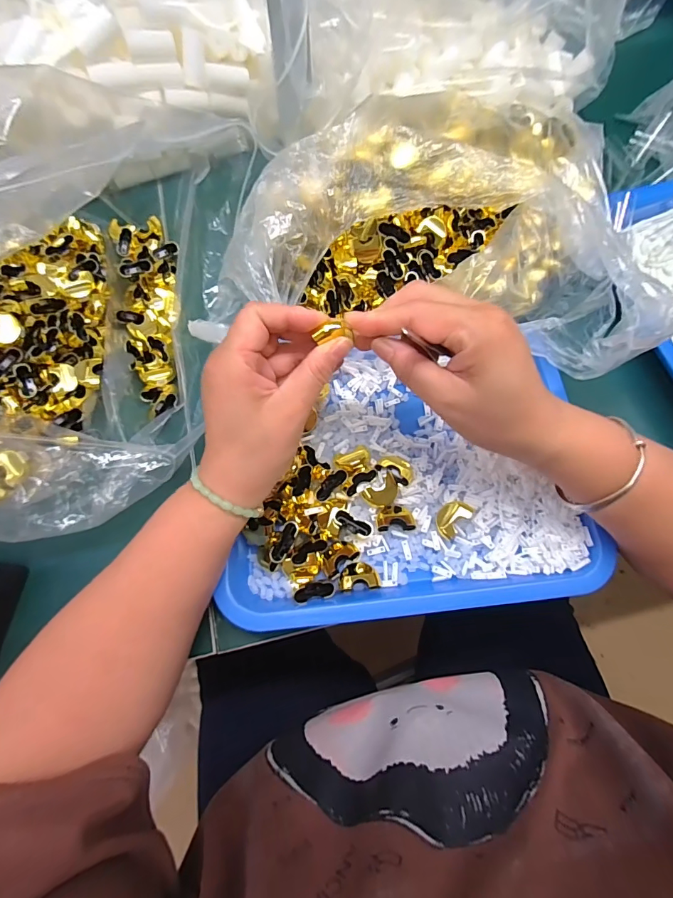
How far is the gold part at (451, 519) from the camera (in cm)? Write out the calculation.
Edges: (466, 503), (439, 534)
True span ≈ 3.1 cm
Span in the image = √((466 - 439)² + (534 - 503)²) = 41 px
Focal length ≈ 420 px
Depth = focal length · true span / span in the image = 420 · 3.1 / 41 = 31.8 cm
